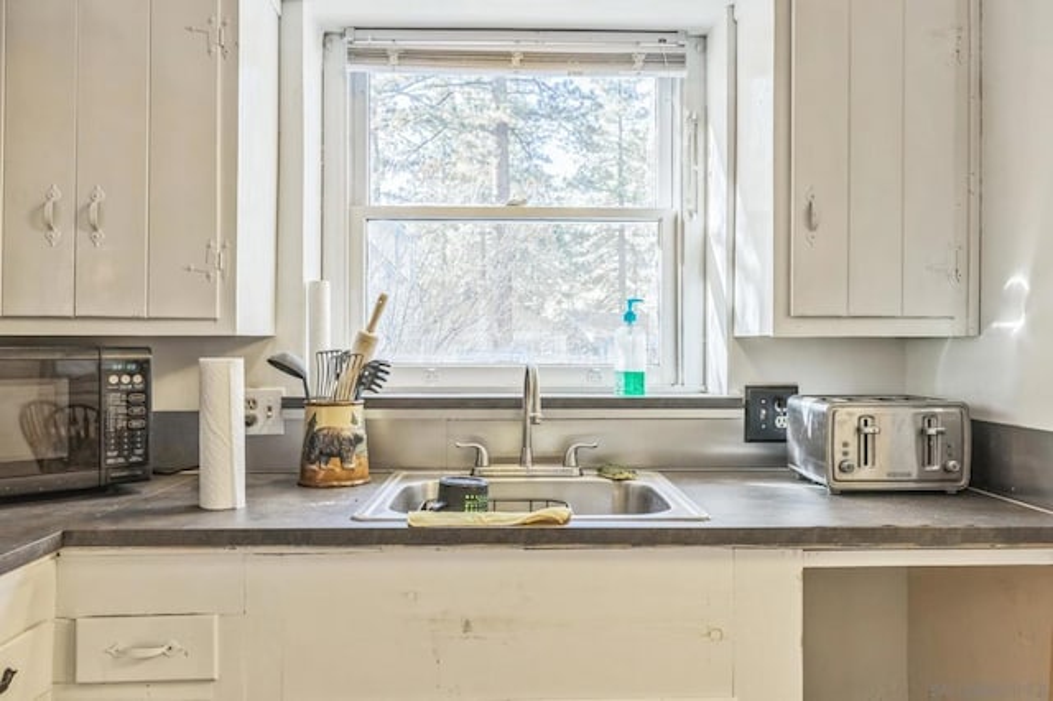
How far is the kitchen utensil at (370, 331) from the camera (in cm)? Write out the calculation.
Edge pixels: (384, 292), (362, 360)
Physical size ≈ 16.4 cm
Size in pixels = √((384 − 362)² + (360 − 292)²) = 71 px
Focal length ≈ 720 px
Depth = focal length × physical size / size in pixels = 720 × 16.4 / 71 = 166.3 cm
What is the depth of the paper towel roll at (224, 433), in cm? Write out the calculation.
Edge pixels: (222, 356), (221, 510)
Physical size ≈ 29.3 cm
Size in pixels = √((222 − 221)² + (510 − 356)²) = 154 px
Depth = focal length × physical size / size in pixels = 720 × 29.3 / 154 = 137.0 cm
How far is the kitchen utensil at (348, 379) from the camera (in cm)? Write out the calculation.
Edge pixels: (355, 352), (341, 401)
Physical size ≈ 11.6 cm
Size in pixels = √((355 − 341)² + (401 − 352)²) = 51 px
Depth = focal length × physical size / size in pixels = 720 × 11.6 / 51 = 163.8 cm
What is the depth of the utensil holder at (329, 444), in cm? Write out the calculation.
Edge pixels: (333, 402), (333, 488)
Physical size ≈ 19.1 cm
Size in pixels = 488 − 402 = 86 px
Depth = focal length × physical size / size in pixels = 720 × 19.1 / 86 = 159.9 cm
